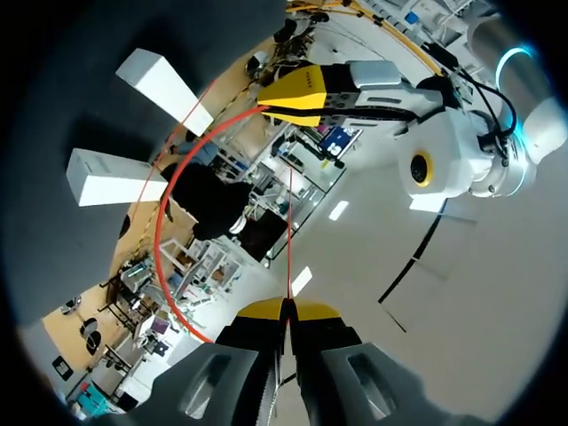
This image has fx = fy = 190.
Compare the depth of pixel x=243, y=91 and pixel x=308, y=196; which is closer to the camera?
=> pixel x=243, y=91
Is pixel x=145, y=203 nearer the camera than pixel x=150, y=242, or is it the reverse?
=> pixel x=145, y=203
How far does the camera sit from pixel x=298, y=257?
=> approximately 5.11m
